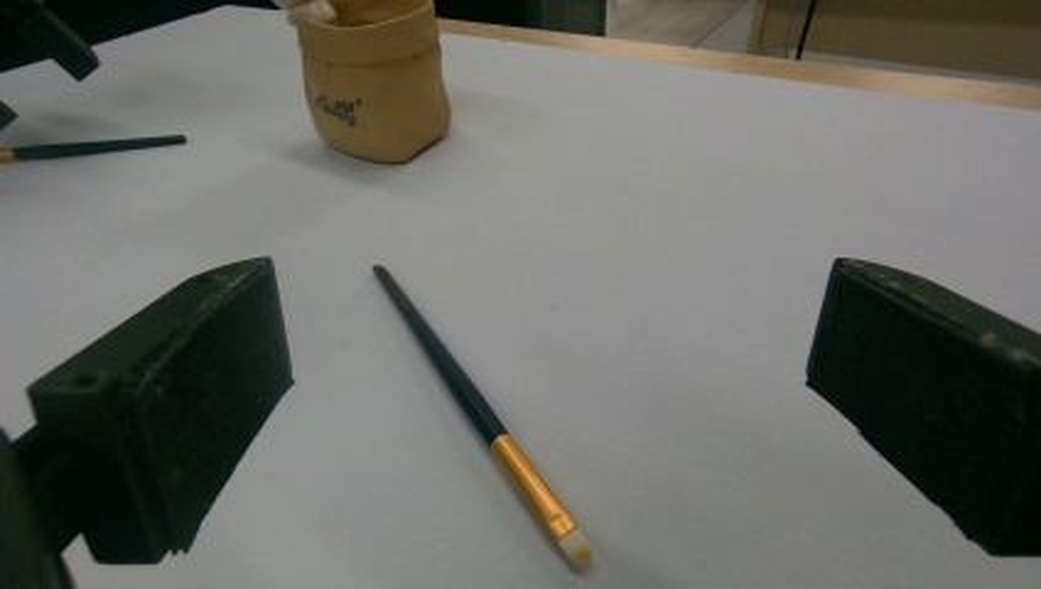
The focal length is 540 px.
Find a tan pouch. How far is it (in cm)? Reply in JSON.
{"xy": [374, 82], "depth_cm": 27.9}
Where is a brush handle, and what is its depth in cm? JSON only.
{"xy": [479, 411], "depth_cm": 17.1}
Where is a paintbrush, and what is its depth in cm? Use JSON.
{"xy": [534, 487], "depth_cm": 15.0}
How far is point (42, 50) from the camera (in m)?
0.361
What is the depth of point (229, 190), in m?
0.303
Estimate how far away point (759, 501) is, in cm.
14.7
